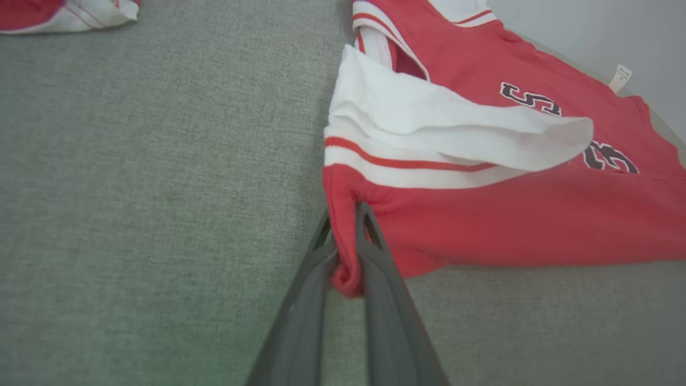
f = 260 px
(1) Work out how far the white sleeve at (429, 115) is from the camera's viewpoint. In millimetres, please.
Solution: about 137 millimetres
(2) How far is the white sleeve at (429, 115) to the point at (399, 239) (millimetres)?
Solution: about 69 millimetres
(3) Checking: how far is the point at (403, 201) from my camera right now (millimetres)?
Solution: about 121 millimetres
(4) Work out how far the point at (392, 161) is from the point at (520, 154). In millimetres, please.
Solution: about 66 millimetres
(5) So how far away from us is the point at (520, 154) in this picture (millimetres)?
Solution: about 129 millimetres
(6) Compute the norm of the vector from the point at (187, 361) to the point at (403, 201). In millimetres, please.
Solution: about 106 millimetres
